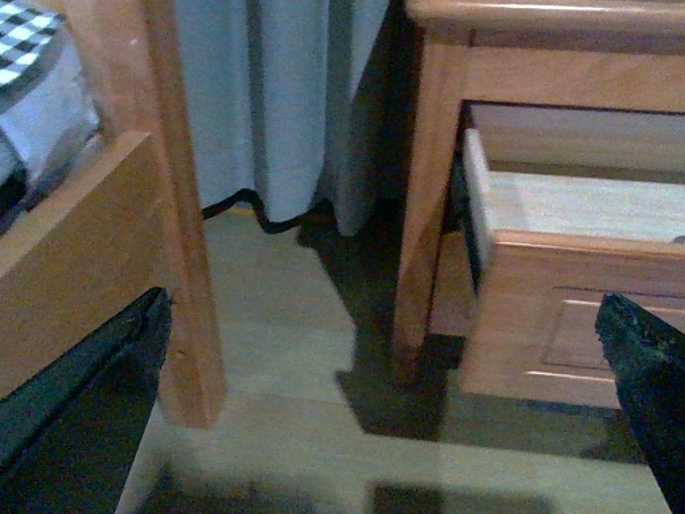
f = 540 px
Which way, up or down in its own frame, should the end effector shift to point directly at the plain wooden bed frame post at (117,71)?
Move down.
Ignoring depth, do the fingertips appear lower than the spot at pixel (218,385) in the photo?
No.
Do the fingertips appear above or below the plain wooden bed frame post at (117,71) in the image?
In the image, the fingertips are below the plain wooden bed frame post at (117,71).
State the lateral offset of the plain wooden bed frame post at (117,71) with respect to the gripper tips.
It comes to 169 mm to the left.
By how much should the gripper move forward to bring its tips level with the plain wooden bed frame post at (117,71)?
Something like 315 mm.
